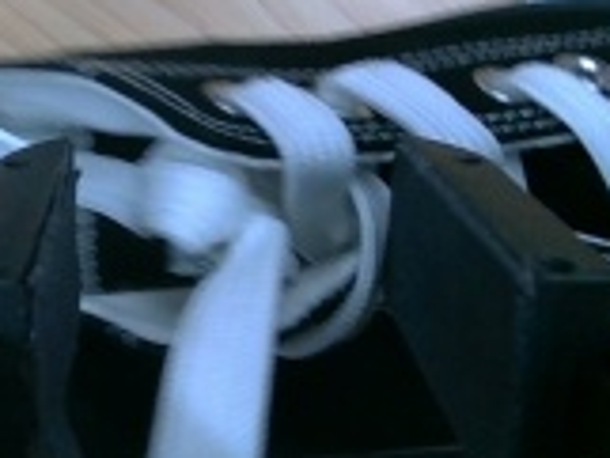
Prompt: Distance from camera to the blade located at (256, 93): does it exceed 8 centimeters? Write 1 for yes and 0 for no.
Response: This photo doesn't show any blade.

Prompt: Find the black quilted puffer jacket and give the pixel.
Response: This image doesn't seem to have a black quilted puffer jacket in it.

